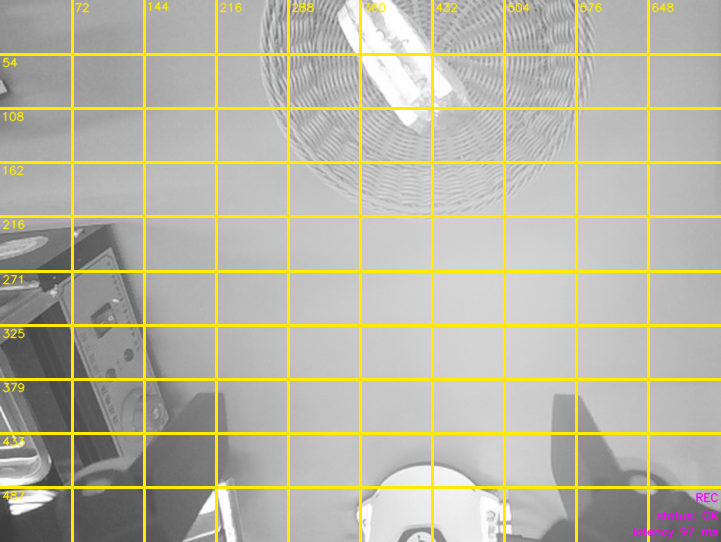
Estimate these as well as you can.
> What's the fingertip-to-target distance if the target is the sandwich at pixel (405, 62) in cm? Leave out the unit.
32.4
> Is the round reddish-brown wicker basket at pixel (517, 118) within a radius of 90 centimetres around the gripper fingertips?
Yes
